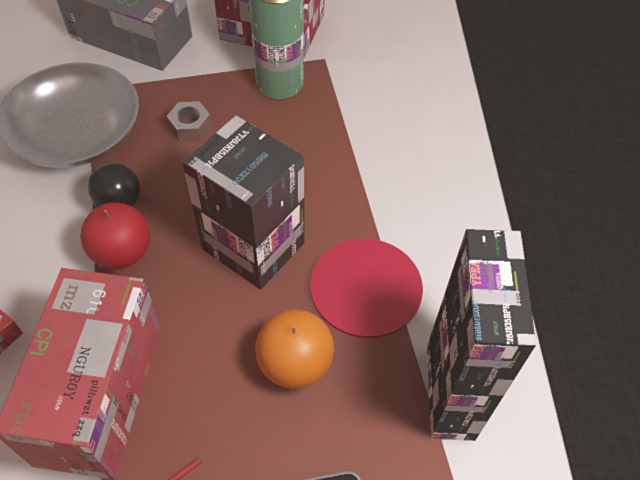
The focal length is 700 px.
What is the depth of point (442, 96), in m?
0.778
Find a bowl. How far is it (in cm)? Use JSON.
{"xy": [68, 114], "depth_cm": 74.5}
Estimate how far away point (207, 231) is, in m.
0.617
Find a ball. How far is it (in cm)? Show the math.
Pixel: (113, 185)
Edge pixels: (88, 185), (139, 185)
Size in pixels = 139 − 88 = 51 px
True size ≈ 4.6 cm
Depth = focal length × true size / size in pixels = 700 × 4.6 / 51 = 63.1 cm
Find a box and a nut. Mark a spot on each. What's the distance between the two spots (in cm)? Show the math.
Box: pixel (82, 375), depth ≈ 49.7 cm
Nut: pixel (188, 114), depth ≈ 74.1 cm
Difference across the image ≈ 23.2 cm
Depth difference = 74.1 − 49.7 = 24.4 cm
Distance = √(difference across the image² + depth difference²) = √(23.2² + 24.4²) = 33.7 cm
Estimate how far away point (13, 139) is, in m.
0.704
